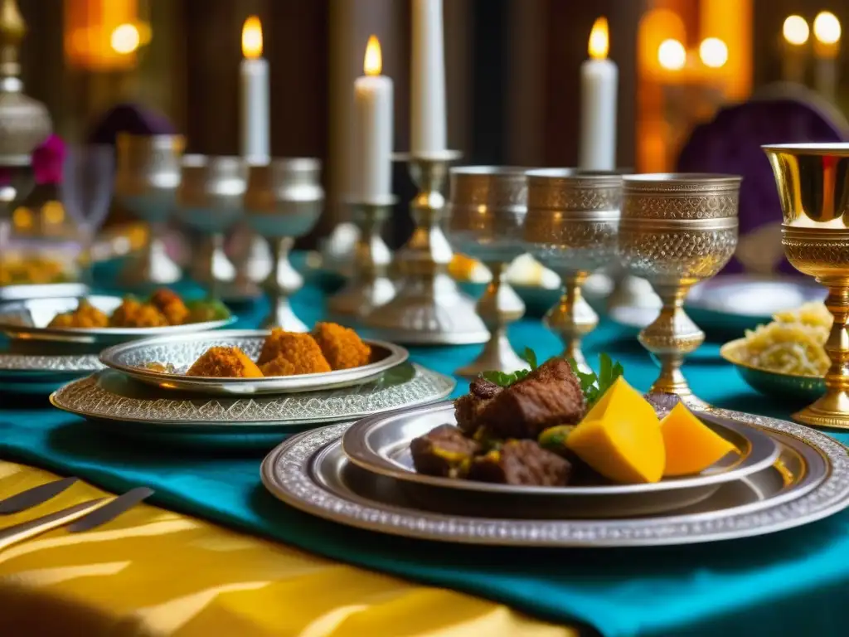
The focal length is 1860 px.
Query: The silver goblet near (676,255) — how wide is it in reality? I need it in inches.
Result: 3
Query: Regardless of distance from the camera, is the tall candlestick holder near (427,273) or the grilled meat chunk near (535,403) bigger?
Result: tall candlestick holder
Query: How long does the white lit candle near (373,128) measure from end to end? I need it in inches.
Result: 6
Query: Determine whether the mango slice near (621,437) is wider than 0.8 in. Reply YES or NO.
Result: YES
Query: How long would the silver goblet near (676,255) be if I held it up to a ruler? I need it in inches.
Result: 6
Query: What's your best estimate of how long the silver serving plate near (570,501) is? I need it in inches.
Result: 9
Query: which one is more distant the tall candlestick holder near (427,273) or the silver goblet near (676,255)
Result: tall candlestick holder
